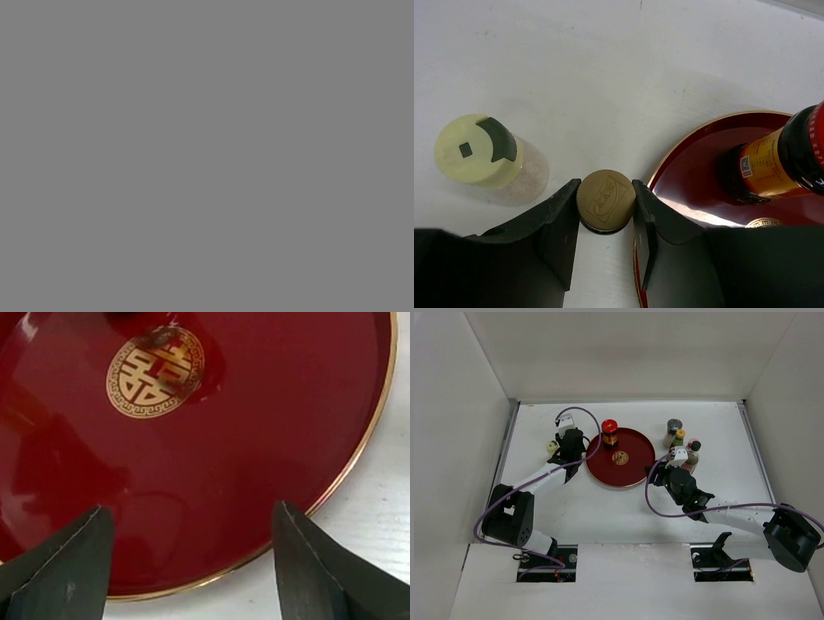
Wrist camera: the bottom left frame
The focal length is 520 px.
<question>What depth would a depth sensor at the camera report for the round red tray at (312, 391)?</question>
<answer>The depth is 11.6 inches.</answer>
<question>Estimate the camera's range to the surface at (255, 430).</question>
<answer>The surface at (255, 430) sits about 11.7 inches away.</answer>
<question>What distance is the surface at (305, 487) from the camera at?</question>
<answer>The camera is 10.8 inches from the surface at (305, 487).</answer>
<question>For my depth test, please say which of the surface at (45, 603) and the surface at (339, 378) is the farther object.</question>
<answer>The surface at (339, 378) is more distant.</answer>
